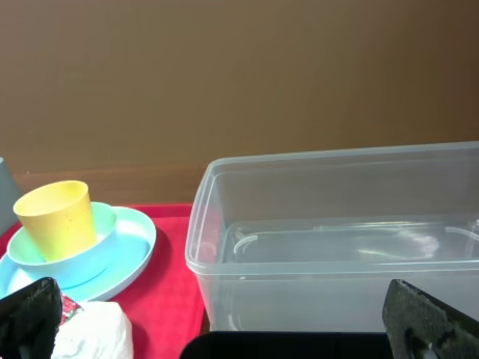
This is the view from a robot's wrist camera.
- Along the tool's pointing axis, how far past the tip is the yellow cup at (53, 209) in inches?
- around 9.3 in
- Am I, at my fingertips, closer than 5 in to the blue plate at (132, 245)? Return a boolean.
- false
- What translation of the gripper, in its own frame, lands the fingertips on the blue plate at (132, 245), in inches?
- left: 4.3 in / down: 7.0 in / forward: 10.2 in
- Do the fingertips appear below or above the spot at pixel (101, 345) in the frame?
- above
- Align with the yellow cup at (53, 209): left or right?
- left
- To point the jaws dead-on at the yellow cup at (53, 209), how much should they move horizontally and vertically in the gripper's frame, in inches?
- left: 7.2 in / down: 4.5 in
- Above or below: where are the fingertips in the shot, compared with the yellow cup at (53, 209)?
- below
